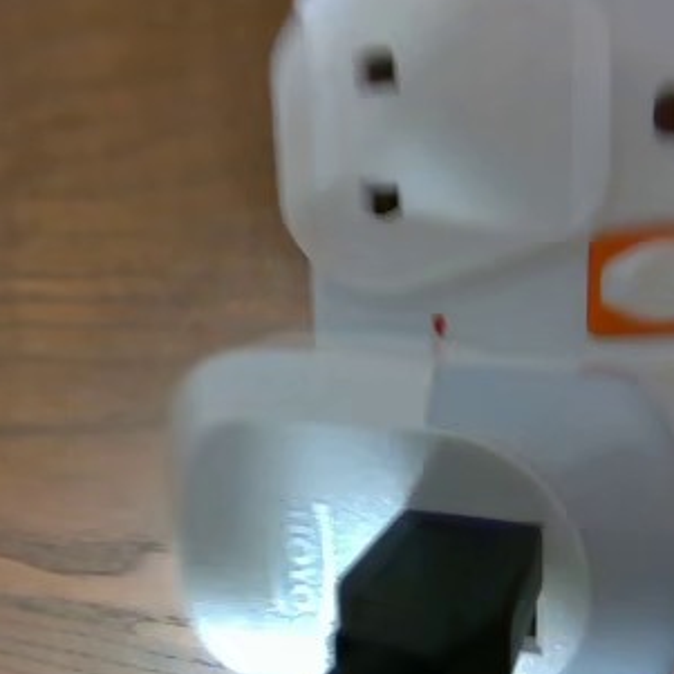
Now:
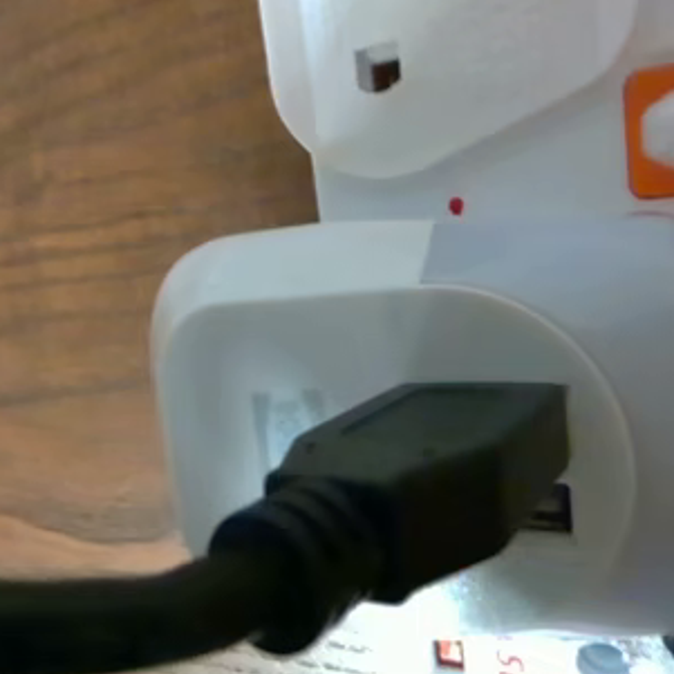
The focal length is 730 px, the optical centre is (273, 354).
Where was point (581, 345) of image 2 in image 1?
[555, 492]
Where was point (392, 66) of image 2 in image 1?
[392, 196]
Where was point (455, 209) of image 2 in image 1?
[438, 327]
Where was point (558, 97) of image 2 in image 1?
[534, 245]
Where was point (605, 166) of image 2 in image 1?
[569, 307]
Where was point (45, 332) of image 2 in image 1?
[20, 371]
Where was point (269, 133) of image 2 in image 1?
[259, 212]
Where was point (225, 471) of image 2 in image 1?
[233, 558]
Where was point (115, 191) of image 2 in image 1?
[102, 246]
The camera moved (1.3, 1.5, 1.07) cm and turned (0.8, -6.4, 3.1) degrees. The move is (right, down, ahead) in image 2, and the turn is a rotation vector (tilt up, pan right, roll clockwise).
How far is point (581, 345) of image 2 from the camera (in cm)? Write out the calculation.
Match in image 1: (555, 492)
Lens distortion: small
Corrected for the turn = (555, 492) rotated by (-0.8, 6.4, -3.1) degrees = (662, 492)
Disparity in y = 492 - 345 = 147 px
Pixels from centre = 492 - 354 = 138 px
Depth = (focal length * move down - pixels from centre * move ahead) / disparity = (730 * 1.5 - 138 * 1.07) / 147 = (1095 - 147.66) / 147 = 947.34 / 147 = 6.4 cm
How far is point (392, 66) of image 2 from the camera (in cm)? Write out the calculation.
Match in image 1: (392, 196)
Lens distortion: small
Corrected for the turn = (392, 196) rotated by (-0.8, 6.4, -3.1) degrees = (468, 194)
Disparity in y = 194 - 66 = 128 px
Pixels from centre = 194 - 354 = -160 px
Depth = (focal length * move down - pixels from centre * move ahead) / disparity = (730 * 1.5 - (-160) * 1.07) / 128 = (1095 - (-171.2)) / 128 = 1266.2 / 128 = 9.9 cm
